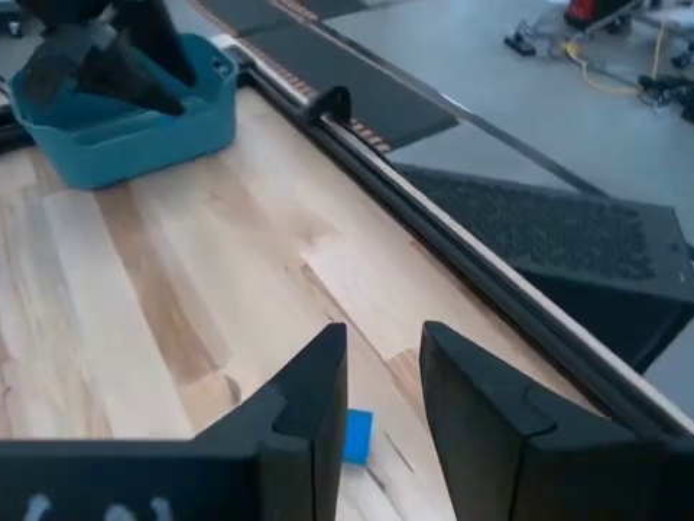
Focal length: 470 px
**Question:** Is the surface at (596, 298) more remote from the camera than the surface at (221, 219)?
**Answer:** yes

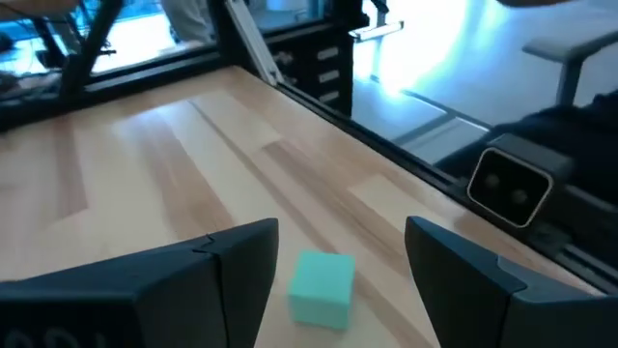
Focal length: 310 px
**Question:** Is the surface at (575, 246) more remote from the camera than the surface at (168, 225)?
**Answer:** no

